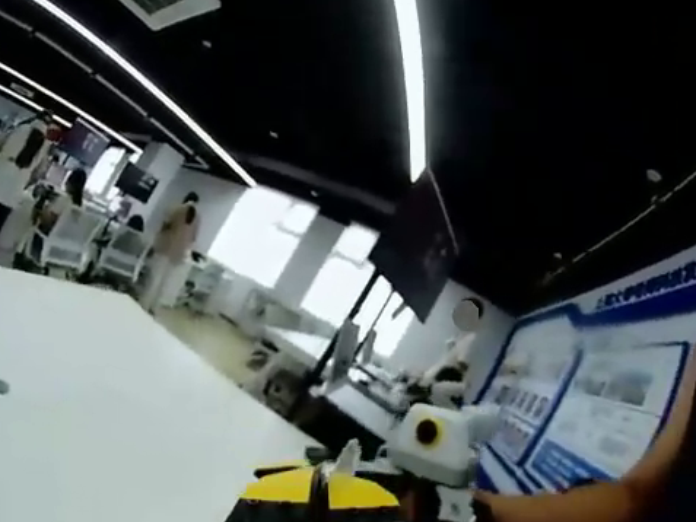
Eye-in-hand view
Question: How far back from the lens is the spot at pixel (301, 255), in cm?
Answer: Roughly 479.1 cm.

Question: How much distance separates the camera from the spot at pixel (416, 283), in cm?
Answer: Roughly 107.8 cm.

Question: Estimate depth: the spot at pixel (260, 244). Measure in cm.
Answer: Roughly 490.5 cm.

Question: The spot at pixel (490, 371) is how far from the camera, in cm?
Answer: Roughly 368.8 cm.

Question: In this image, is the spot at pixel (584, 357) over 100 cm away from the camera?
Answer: Yes.

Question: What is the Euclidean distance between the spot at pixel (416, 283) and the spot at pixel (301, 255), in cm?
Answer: Roughly 384.0 cm.

